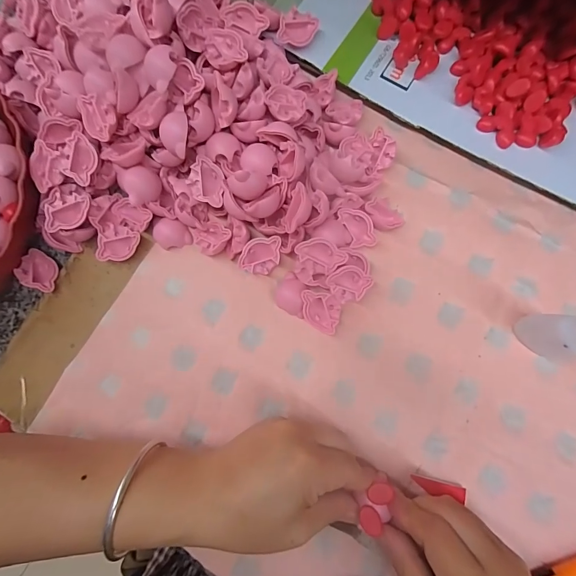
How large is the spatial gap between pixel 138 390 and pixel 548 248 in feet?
1.124

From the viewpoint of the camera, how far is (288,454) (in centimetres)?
19.1

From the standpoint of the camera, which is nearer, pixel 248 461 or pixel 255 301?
pixel 248 461

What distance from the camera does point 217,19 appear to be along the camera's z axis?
267 millimetres

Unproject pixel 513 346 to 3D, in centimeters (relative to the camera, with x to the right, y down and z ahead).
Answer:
(17.4, 4.5, 26.3)

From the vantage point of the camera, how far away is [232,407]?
0.262 metres

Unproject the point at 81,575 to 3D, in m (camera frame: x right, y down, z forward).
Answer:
(-0.632, 0.882, 1.046)

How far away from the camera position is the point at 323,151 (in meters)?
0.280

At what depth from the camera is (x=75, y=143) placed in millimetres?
253

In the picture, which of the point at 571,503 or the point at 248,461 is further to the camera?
the point at 571,503

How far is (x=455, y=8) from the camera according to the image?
279 mm

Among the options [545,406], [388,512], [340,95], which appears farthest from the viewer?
[340,95]

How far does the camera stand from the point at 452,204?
0.930 ft

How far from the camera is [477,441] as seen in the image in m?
0.255

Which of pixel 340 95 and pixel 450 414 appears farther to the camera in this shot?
pixel 340 95

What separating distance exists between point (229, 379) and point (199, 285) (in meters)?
0.080

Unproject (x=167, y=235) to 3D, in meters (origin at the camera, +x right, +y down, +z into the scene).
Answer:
(-0.098, -0.042, 0.278)

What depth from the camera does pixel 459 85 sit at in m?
0.281

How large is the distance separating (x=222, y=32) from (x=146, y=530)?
324 mm

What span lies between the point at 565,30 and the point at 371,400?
32.9cm

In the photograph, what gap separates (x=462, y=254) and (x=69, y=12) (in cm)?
35.9

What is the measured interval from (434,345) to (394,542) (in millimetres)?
134

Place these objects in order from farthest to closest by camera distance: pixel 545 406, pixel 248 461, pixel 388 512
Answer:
pixel 545 406
pixel 388 512
pixel 248 461
